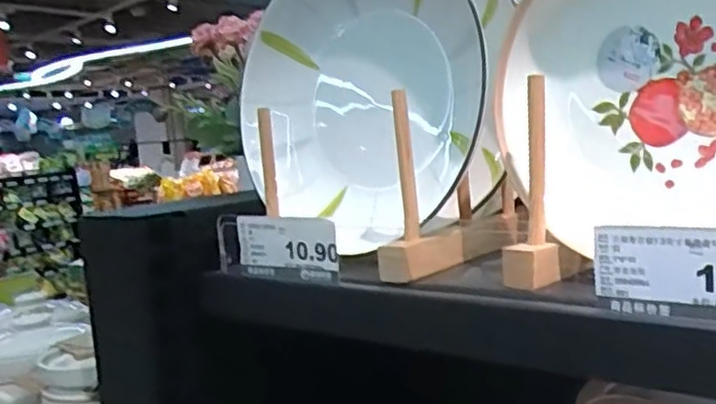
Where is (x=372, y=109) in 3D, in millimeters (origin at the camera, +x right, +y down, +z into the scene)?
(10, -65, 470)

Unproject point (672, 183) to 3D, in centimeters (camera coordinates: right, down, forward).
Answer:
(16.0, -0.9, 32.7)

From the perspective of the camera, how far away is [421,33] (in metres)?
0.435

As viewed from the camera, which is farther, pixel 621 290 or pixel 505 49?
pixel 505 49

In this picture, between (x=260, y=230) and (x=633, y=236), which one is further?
(x=260, y=230)

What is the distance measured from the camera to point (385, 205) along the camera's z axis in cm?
45.9

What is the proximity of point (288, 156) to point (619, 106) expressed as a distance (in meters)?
0.230

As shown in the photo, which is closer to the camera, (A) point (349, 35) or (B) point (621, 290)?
(B) point (621, 290)

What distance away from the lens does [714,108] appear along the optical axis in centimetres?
31.3

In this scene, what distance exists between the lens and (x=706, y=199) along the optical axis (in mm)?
315

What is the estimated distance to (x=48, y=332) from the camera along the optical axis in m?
0.711

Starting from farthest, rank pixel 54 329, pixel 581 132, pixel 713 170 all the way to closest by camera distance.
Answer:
pixel 54 329 → pixel 581 132 → pixel 713 170

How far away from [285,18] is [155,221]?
0.557 feet

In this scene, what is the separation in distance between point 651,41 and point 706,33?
0.028 m

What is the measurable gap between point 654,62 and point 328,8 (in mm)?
238

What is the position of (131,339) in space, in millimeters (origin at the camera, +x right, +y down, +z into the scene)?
(-158, 96, 487)

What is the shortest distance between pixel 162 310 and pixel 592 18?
13.14 inches

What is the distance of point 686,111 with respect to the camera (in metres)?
0.322

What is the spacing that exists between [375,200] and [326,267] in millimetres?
73

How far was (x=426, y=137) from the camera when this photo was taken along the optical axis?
42.2cm

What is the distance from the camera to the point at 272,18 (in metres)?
0.490

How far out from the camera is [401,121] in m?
0.387

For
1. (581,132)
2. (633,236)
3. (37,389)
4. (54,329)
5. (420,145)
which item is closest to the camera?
(633,236)
